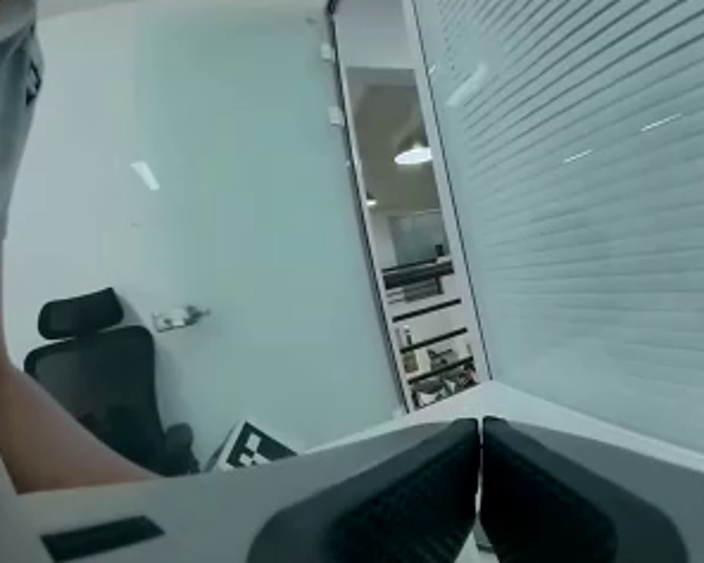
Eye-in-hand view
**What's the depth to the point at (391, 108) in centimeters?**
213.4 centimetres

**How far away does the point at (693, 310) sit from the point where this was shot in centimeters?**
25.6 centimetres

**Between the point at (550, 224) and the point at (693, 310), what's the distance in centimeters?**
23.1 centimetres

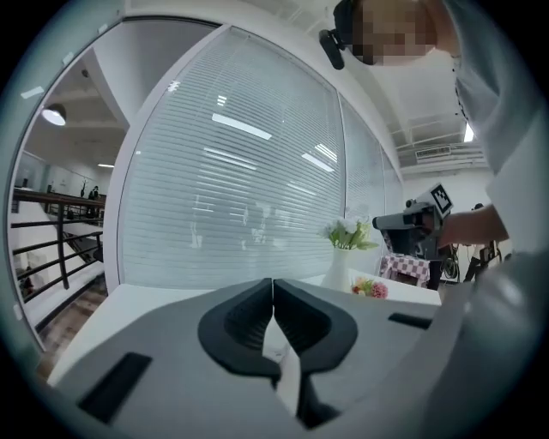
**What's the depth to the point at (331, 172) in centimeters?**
75.6 centimetres

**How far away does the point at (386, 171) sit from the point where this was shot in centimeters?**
155.2 centimetres

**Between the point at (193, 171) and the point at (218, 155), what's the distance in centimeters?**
10.5 centimetres

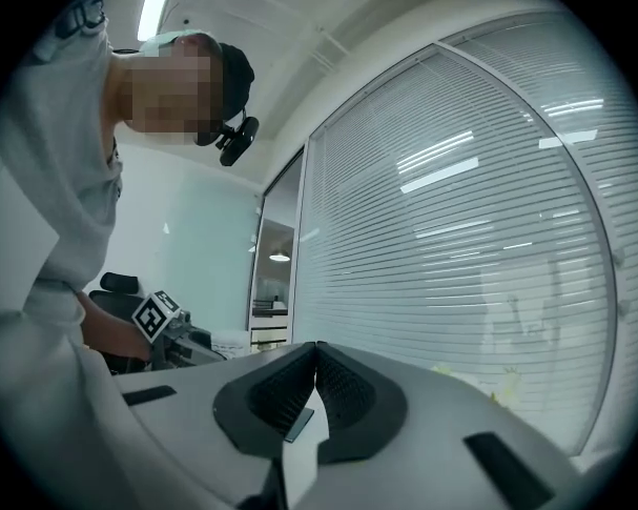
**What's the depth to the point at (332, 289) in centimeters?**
61.3 centimetres

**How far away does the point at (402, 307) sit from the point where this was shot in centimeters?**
39.7 centimetres

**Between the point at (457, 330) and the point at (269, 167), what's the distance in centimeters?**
220.3 centimetres

